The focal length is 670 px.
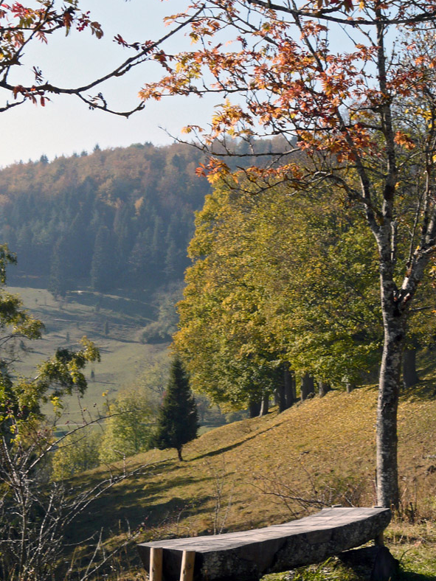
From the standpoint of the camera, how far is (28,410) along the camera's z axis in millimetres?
17694

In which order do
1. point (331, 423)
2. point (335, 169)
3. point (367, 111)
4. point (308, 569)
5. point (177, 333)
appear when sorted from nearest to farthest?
point (308, 569) → point (335, 169) → point (367, 111) → point (331, 423) → point (177, 333)

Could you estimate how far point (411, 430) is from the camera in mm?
24195

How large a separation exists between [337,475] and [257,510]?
308cm

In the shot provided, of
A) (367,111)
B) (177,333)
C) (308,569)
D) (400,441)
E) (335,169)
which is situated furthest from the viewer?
(177,333)

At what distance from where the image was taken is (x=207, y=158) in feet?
31.4

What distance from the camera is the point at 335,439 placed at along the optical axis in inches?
1078

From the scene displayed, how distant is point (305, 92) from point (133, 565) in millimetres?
18387

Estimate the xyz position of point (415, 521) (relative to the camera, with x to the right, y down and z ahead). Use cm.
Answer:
(315, 368, 1068)

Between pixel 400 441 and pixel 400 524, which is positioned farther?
pixel 400 441

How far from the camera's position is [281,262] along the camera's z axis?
28654 millimetres

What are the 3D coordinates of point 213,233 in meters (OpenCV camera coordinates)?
(-0.25, -3.23, 37.82)

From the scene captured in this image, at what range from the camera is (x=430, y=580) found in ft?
21.9

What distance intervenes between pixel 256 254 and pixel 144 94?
21947 millimetres

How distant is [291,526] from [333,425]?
899 inches

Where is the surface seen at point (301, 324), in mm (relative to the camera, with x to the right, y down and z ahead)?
(3353, 1353, 27004)

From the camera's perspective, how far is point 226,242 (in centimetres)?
3573

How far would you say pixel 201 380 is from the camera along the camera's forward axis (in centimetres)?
4090

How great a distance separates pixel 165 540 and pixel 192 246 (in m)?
33.8

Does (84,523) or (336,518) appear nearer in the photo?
(336,518)

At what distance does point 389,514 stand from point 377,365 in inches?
855

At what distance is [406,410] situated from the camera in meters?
26.5

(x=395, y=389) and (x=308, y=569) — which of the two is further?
(x=395, y=389)
